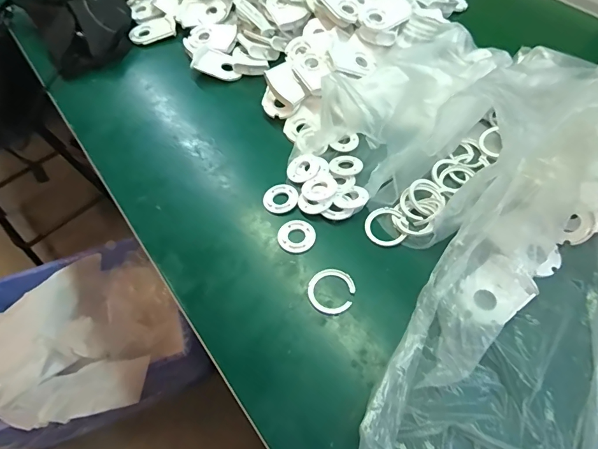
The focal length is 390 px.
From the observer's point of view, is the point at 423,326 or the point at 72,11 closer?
the point at 423,326

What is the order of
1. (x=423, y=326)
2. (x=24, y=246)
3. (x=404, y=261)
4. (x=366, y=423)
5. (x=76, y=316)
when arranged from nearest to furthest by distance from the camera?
1. (x=366, y=423)
2. (x=423, y=326)
3. (x=404, y=261)
4. (x=76, y=316)
5. (x=24, y=246)

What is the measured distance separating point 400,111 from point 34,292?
3.564 feet

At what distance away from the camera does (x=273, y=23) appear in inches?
27.40

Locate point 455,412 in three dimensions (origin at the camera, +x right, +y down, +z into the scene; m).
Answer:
(0.142, 0.170, 0.346)

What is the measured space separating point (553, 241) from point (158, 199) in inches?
18.46

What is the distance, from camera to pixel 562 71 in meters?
0.50

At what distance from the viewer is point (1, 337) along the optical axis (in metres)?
1.02

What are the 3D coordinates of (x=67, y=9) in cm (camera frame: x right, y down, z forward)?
(-40.5, -37.7, 69.7)

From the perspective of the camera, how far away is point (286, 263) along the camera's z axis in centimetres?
44.9

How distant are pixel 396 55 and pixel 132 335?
3.187 ft

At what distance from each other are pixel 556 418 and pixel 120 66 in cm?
79.2

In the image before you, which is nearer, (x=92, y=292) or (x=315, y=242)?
(x=315, y=242)

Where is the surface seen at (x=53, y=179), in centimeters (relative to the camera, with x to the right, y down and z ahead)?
(-107.0, -19.7, 174.1)

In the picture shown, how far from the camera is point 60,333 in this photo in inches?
40.68

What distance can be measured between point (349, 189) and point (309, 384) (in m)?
0.24

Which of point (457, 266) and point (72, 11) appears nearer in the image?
point (457, 266)

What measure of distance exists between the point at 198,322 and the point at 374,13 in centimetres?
52.5

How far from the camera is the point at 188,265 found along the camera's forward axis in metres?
0.45

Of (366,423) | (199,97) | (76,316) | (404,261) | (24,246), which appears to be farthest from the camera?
(24,246)

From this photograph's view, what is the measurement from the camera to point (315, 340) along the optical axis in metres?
0.40

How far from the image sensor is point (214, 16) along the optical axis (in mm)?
714

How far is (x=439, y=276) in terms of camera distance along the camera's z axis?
1.312 feet
